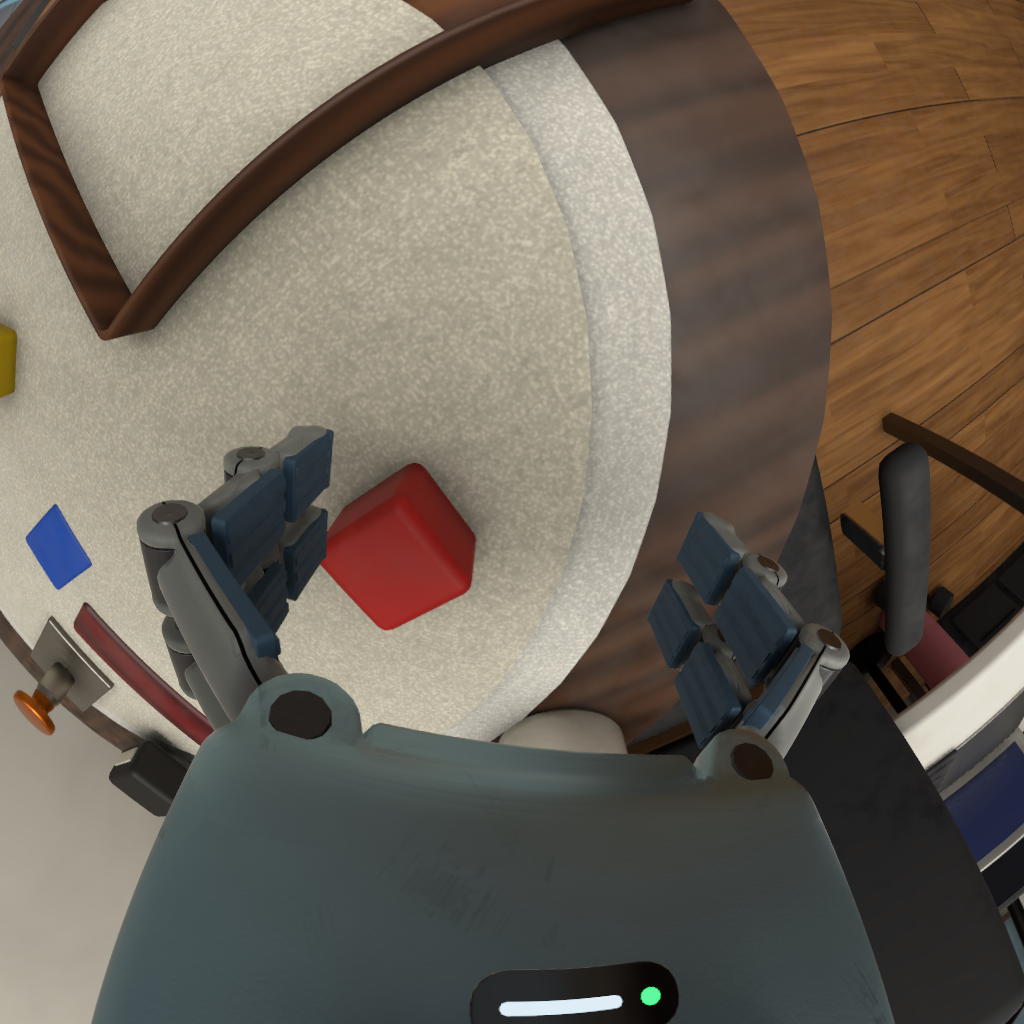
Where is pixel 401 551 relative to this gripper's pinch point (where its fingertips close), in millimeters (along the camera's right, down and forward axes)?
(-42, 8, 26)

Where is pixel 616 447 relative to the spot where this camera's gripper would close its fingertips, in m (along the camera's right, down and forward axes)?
(0.050, -0.038, 0.058)

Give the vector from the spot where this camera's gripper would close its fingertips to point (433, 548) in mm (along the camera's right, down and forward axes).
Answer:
(-29, 7, 27)

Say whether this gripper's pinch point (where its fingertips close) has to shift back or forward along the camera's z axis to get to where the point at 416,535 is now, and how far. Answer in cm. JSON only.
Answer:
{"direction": "forward", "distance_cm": 2.3}

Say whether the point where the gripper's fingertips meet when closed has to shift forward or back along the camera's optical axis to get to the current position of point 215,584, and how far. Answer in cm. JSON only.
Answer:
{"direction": "back", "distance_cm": 8.7}

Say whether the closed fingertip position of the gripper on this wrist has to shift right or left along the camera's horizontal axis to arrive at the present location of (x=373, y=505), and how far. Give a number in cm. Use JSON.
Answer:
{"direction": "left", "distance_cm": 5.4}

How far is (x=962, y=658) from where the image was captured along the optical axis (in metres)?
0.93

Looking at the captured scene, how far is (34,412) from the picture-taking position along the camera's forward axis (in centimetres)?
17.5

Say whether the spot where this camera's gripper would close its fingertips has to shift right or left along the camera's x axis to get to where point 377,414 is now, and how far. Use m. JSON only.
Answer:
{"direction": "left", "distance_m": 0.057}

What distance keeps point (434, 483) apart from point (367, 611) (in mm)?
65

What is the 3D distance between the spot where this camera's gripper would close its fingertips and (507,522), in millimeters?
67

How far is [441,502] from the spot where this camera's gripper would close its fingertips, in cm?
6.0

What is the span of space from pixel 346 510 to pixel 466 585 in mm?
67

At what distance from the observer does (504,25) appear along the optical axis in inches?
3.81

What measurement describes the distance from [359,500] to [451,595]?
62mm

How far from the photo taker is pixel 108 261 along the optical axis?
14.1 cm

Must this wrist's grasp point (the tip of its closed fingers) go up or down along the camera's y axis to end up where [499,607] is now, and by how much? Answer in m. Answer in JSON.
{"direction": "down", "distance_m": 0.043}

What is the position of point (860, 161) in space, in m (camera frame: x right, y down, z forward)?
(0.896, -0.901, 0.667)

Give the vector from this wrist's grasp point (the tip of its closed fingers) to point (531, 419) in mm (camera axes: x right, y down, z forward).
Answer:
(10, -47, 45)

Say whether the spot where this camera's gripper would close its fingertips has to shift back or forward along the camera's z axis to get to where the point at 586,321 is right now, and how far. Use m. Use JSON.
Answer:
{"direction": "forward", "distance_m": 0.026}
